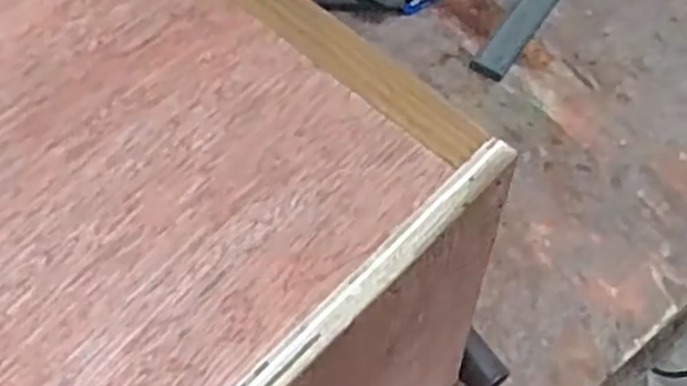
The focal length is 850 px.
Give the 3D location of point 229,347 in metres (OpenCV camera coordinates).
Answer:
(-0.036, 0.049, 0.275)

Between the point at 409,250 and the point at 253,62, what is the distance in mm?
99

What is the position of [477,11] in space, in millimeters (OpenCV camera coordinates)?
(117, -158, 742)

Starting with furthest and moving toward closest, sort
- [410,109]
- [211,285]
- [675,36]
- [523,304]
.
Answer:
1. [675,36]
2. [523,304]
3. [410,109]
4. [211,285]

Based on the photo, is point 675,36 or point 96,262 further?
point 675,36

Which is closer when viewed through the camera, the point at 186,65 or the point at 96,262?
the point at 96,262

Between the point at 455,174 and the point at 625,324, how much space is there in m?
0.36

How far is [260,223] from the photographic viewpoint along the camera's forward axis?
298 millimetres

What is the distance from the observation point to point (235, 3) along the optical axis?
349 millimetres

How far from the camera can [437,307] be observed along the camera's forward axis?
1.199 feet

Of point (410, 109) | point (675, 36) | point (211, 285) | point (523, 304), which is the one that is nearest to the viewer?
point (211, 285)

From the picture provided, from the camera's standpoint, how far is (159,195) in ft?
1.00

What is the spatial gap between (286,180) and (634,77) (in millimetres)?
495

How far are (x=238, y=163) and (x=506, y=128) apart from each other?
0.42 meters

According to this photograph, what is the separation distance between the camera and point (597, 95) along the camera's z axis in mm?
701

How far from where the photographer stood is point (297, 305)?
28.2cm

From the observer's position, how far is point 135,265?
0.954 feet

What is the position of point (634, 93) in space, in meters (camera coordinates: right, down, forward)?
(0.243, -0.083, 0.702)

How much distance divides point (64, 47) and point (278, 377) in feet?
0.52

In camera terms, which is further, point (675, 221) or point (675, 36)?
point (675, 36)

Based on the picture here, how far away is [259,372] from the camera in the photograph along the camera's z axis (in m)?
0.27

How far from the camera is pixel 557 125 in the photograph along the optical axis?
0.69 m

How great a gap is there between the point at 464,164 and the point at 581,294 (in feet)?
1.14
